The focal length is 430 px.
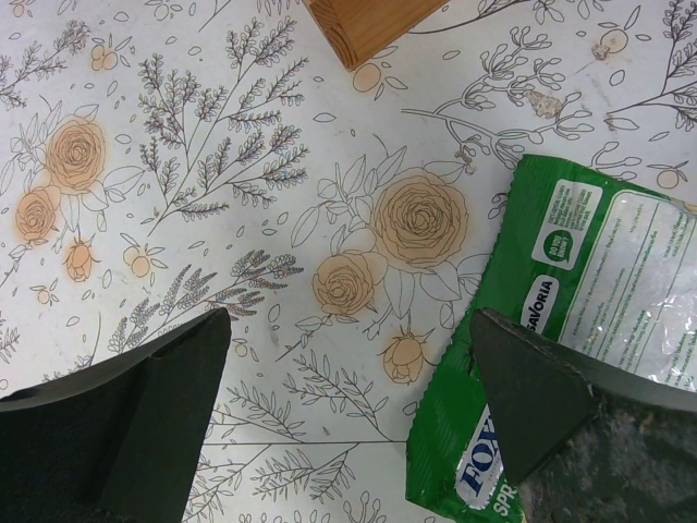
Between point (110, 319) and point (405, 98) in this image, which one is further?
point (110, 319)

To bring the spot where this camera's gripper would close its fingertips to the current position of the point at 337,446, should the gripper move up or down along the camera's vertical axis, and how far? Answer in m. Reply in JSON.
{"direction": "down", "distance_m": 0.058}

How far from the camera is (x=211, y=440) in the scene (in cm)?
19.6

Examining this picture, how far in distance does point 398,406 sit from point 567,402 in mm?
99

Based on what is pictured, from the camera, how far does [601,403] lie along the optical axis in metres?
0.072

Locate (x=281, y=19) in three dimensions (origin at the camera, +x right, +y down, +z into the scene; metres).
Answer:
(-0.032, -0.112, 0.192)

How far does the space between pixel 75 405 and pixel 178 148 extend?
162 mm

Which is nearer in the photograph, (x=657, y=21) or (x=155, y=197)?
(x=657, y=21)

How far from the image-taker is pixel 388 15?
0.527ft

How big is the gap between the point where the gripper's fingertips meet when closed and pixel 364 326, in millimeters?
30

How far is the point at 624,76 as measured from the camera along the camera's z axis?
155 mm

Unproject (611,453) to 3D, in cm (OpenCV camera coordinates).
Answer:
(4.2, 3.1, 6.9)

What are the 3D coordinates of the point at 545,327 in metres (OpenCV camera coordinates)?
(0.065, 0.021, 0.144)

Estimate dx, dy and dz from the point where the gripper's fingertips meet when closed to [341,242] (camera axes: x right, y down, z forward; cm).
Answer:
(-0.4, -2.9, 3.3)

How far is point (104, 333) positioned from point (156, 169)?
87mm

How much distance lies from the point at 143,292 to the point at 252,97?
0.352ft

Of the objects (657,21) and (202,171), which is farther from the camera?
(202,171)

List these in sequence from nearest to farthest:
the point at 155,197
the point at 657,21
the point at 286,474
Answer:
the point at 657,21
the point at 286,474
the point at 155,197

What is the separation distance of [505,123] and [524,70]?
0.022 meters

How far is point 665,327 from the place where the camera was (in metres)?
0.125

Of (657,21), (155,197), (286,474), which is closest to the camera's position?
(657,21)

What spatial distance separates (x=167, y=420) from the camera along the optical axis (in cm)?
10.0

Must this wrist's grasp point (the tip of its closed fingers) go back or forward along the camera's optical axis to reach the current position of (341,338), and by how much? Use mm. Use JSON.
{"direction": "forward", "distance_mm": 32}

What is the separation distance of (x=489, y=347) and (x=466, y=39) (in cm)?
12.3

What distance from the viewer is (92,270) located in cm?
21.6

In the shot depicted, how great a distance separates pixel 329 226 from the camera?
184 mm

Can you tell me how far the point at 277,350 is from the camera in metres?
0.189
